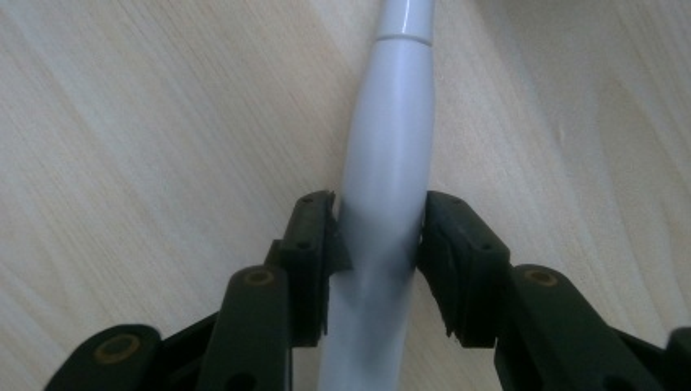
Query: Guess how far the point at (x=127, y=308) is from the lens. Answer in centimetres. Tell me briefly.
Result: Seen from the camera, the point at (x=127, y=308) lies at a depth of 12.7 cm.
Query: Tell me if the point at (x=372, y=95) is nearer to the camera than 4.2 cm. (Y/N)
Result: N.
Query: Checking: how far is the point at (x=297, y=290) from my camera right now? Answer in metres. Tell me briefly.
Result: The point at (x=297, y=290) appears at a camera distance of 0.072 m.
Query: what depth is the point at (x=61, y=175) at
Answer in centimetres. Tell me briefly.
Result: In this image, the depth of the point at (x=61, y=175) is roughly 11.9 cm.
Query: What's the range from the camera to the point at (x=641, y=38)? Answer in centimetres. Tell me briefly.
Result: The point at (x=641, y=38) is at a depth of 10.9 cm.
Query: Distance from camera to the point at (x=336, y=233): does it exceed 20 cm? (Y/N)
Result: N.
